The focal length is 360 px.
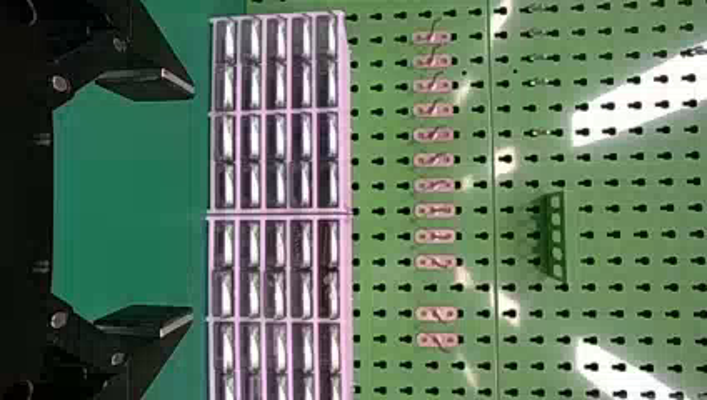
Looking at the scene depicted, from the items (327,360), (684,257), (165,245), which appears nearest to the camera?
(165,245)

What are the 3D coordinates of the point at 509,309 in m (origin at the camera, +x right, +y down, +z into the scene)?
(0.299, 0.206, 0.697)

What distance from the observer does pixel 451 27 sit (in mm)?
719

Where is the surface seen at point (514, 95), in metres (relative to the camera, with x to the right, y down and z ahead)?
(0.312, -0.211, 0.703)

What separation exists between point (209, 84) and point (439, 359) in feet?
2.126

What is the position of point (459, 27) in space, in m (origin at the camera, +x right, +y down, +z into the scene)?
(0.208, -0.353, 0.717)

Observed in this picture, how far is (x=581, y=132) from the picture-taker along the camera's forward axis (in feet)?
2.356

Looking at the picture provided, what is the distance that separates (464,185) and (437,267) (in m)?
0.167

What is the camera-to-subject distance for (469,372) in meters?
0.686

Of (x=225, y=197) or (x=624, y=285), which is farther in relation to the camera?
(x=624, y=285)

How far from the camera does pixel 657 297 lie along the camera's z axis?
0.666 metres

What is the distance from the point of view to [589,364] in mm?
681

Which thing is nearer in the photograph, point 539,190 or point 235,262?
point 235,262

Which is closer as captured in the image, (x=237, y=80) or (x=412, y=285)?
(x=237, y=80)

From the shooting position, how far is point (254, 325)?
569 mm

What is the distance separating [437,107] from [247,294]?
1.621 feet

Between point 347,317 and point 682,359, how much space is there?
2.052ft

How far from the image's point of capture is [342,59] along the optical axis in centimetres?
60.3

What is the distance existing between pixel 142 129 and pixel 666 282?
902mm

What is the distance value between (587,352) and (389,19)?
0.755 metres

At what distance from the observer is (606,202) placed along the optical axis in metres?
0.680

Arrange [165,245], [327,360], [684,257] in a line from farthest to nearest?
1. [684,257]
2. [327,360]
3. [165,245]

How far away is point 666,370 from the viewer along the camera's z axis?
0.659 metres
